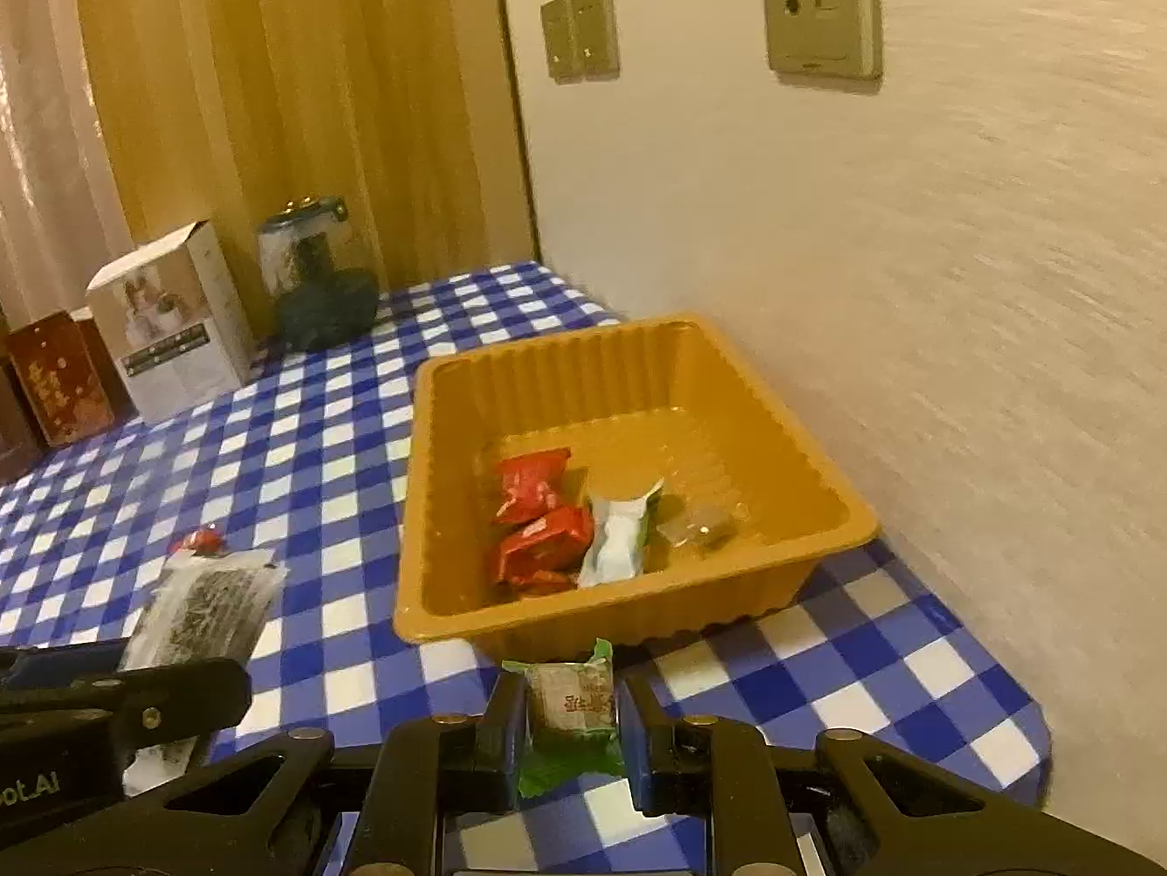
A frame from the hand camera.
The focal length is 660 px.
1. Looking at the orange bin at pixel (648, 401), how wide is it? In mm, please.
214 mm.
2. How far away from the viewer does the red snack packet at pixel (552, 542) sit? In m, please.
0.34 m.
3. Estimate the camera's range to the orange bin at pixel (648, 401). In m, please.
0.48 m.
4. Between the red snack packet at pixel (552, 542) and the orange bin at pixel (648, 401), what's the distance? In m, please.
0.19 m.
